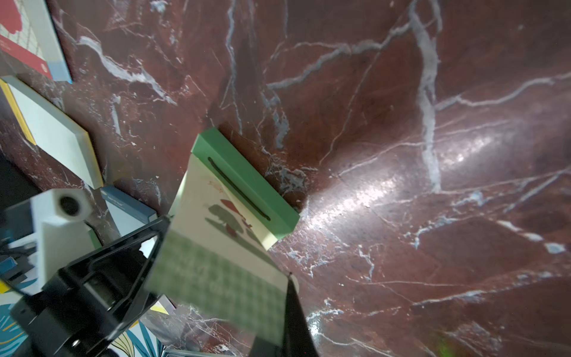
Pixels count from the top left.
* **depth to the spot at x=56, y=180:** 15.7 inches.
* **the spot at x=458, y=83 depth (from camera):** 3.4 inches.
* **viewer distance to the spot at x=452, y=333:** 5.7 inches.
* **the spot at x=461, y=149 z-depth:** 3.8 inches.
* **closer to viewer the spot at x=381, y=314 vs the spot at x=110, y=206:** The spot at x=381, y=314.
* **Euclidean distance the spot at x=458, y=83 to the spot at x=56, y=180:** 24.1 inches.
